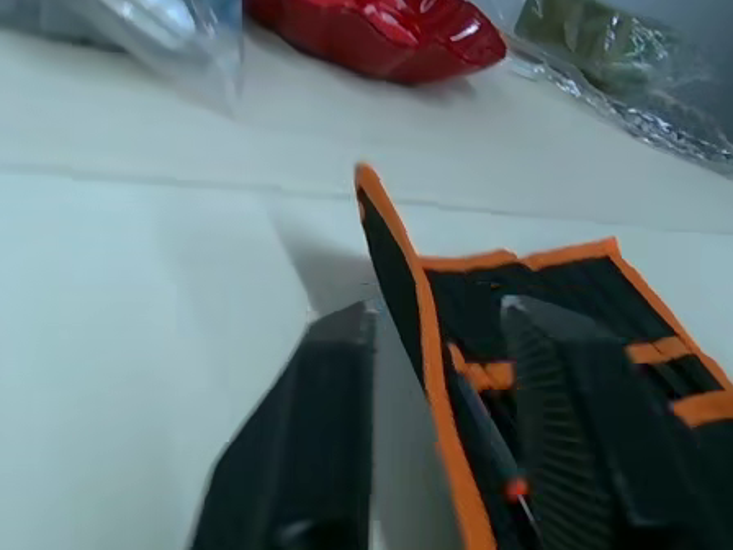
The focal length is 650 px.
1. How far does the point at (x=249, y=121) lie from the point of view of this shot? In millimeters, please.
312 mm
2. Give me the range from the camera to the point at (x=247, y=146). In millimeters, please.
293 mm
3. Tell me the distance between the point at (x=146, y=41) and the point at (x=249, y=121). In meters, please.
0.059 m
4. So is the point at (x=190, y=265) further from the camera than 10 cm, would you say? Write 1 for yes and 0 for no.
1
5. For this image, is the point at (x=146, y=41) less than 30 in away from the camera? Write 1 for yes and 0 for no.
1
